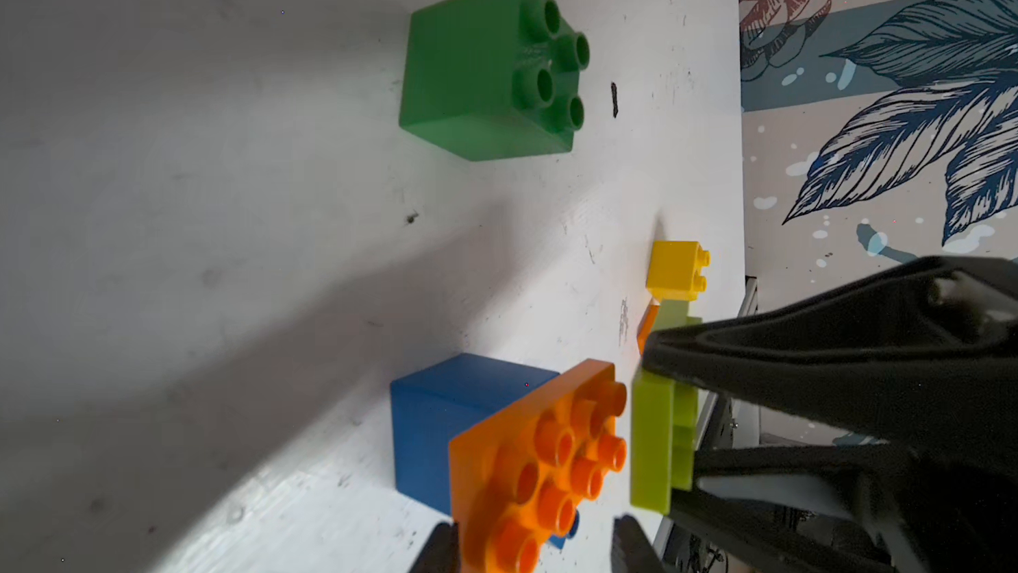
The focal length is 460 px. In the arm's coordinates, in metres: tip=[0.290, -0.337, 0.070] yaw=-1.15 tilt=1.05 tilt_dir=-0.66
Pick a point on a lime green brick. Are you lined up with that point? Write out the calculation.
Lime green brick: at (649, 458)
Where the gripper would land if it went straight down: (508, 528)
Offset right in the picture ~ 0.025 m
Offset up in the picture ~ 0.011 m
Picture right, in the arm's axes = (cos(yaw), sin(yaw)) = (cos(-1.15), sin(-1.15)) = (0.408, -0.913)
Picture up, in the arm's axes = (-sin(yaw), cos(yaw)) = (0.913, 0.408)
Move = offset right * picture right + offset up * picture up = 0.025 * (0.408, -0.913) + 0.011 * (0.913, 0.408) = (0.020, -0.018) m
New position = tip + move = (0.290, -0.337) + (0.020, -0.018) = (0.310, -0.355) m
Length of the move = sqrt(0.020**2 + (-0.018)**2) = 0.027 m
Lined up (within 0.02 m)? 0.027 >= 0.02, so no
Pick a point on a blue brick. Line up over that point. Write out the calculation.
Blue brick: at (447, 423)
Where the gripper would land if it went straight down: (508, 528)
Offset right in the picture ~ 0.011 m (as if seen from straight overhead; perspective puts the point's pixel left of the landing spot)
Offset up in the picture ~ 0.013 m
Picture right, in the arm's axes = (cos(yaw), sin(yaw)) = (cos(-1.15), sin(-1.15)) = (0.408, -0.913)
Picture up, in the arm's axes = (-sin(yaw), cos(yaw)) = (0.913, 0.408)
Move = offset right * picture right + offset up * picture up = 0.011 * (0.408, -0.913) + 0.013 * (0.913, 0.408) = (0.016, -0.005) m
New position = tip + move = (0.290, -0.337) + (0.016, -0.005) = (0.306, -0.342) m
Length of the move = sqrt(0.016**2 + (-0.005)**2) = 0.017 m
Lined up before the move (within 0.02 m)? 0.017 < 0.02, so yes
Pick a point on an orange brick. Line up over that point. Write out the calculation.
Orange brick: at (531, 479)
Where the gripper would land if it went straight down: (508, 528)
Offset right in the picture ~ 0.009 m
Offset up in the picture ~ 0.007 m
Picture right, in the arm's axes = (cos(yaw), sin(yaw)) = (cos(-1.15), sin(-1.15)) = (0.408, -0.913)
Picture up, in the arm's axes = (-sin(yaw), cos(yaw)) = (0.913, 0.408)
Move = offset right * picture right + offset up * picture up = 0.009 * (0.408, -0.913) + 0.007 * (0.913, 0.408) = (0.010, -0.005) m
New position = tip + move = (0.290, -0.337) + (0.010, -0.005) = (0.300, -0.342) m
Length of the move = sqrt(0.010**2 + (-0.005)**2) = 0.011 m
Lined up before the move (within 0.02 m)? 0.011 < 0.02, so yes
